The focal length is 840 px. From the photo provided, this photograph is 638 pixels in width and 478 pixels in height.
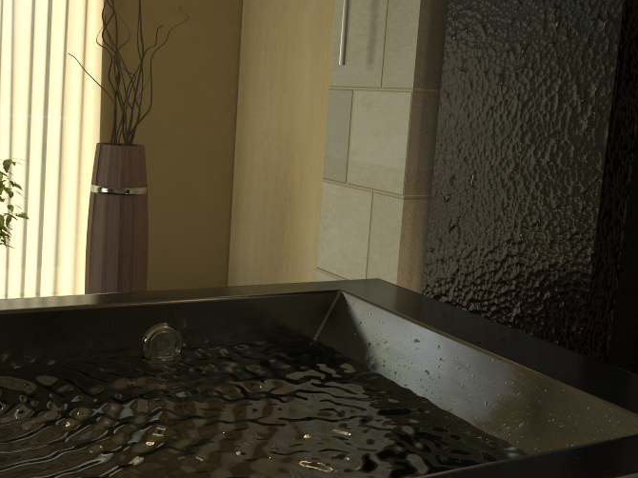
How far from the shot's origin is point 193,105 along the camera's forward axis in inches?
160

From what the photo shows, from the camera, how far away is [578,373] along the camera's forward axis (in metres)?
1.48

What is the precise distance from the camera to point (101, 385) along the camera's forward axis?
1.55 metres

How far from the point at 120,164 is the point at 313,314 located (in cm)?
145

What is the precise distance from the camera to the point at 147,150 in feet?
13.1

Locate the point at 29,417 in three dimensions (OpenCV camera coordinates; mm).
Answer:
(-475, 293, 1369)

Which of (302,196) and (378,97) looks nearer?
(378,97)

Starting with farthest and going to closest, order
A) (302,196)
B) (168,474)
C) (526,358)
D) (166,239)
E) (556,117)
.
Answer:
(166,239) > (302,196) > (556,117) > (526,358) > (168,474)

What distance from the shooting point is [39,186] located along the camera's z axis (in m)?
3.73

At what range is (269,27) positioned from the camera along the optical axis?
3.87 metres

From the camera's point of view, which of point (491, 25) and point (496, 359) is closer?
point (496, 359)

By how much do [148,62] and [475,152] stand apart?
2147 mm

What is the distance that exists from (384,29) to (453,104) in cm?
39

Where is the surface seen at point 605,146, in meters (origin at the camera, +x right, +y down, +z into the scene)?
(0.63, -0.20, 1.89)

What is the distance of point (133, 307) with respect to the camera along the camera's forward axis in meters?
1.73

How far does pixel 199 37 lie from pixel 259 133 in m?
0.55

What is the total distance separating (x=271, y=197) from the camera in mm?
3889

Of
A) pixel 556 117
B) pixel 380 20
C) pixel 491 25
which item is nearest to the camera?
pixel 556 117

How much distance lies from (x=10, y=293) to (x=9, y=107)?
0.83m

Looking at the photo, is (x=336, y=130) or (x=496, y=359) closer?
(x=496, y=359)

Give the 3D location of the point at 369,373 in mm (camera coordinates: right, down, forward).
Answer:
(104, 278, 1755)

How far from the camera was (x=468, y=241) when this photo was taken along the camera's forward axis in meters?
2.28

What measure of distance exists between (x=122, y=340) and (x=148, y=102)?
7.90 feet
